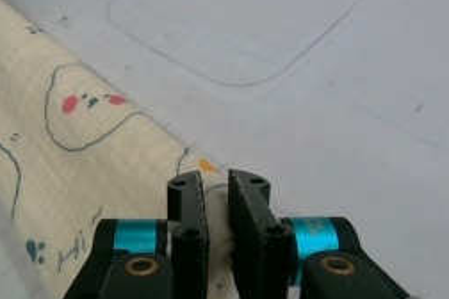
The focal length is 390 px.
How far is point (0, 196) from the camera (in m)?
0.193
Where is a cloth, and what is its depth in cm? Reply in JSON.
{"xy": [75, 159], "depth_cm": 15.0}
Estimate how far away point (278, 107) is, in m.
0.177
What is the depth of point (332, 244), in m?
0.076
